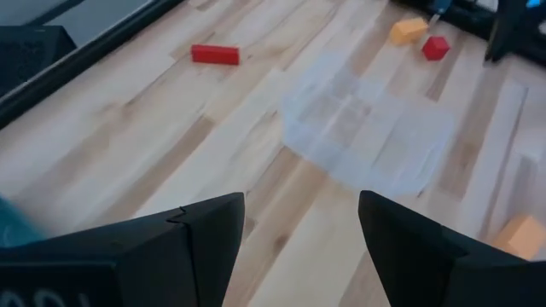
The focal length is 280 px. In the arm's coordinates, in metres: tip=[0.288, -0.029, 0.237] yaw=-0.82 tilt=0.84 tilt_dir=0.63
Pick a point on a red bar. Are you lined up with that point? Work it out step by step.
Red bar: at (215, 55)
Going straight down, the gripper lands at: (257, 268)
Offset right in the image: about -0.078 m
Offset up in the image: about 0.318 m
Image right, in the arm's axes = (cos(yaw), sin(yaw)) = (cos(-0.82), sin(-0.82)) = (0.682, -0.731)
Image up, in the arm's axes = (-sin(yaw), cos(yaw)) = (0.731, 0.682)
Move = offset right * image right + offset up * image up = -0.078 * (0.682, -0.731) + 0.318 * (0.731, 0.682) = (0.179, 0.274) m
Target = tip + move = (0.288, -0.029) + (0.179, 0.274) = (0.467, 0.245) m
Length of the move = sqrt(0.179^2 + 0.274^2) = 0.327 m
Lined up (within 0.02 m)? 0.327 >= 0.02, so no
